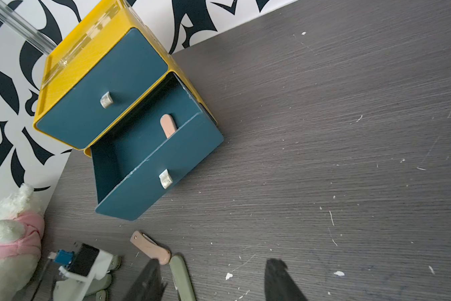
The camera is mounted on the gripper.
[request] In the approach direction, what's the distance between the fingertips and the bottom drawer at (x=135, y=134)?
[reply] Counting only the direction the gripper points, the bottom drawer at (x=135, y=134) is ahead of the jaw tips by 30.0 cm.
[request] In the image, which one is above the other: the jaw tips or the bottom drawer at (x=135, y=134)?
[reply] The bottom drawer at (x=135, y=134) appears above the jaw tips in the image.
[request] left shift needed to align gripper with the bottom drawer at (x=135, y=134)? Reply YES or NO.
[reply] YES
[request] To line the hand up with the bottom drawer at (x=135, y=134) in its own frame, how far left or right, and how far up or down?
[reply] Aligning the claw with the bottom drawer at (x=135, y=134) in the gripper's frame takes 15.2 cm to the left and 8.1 cm down.
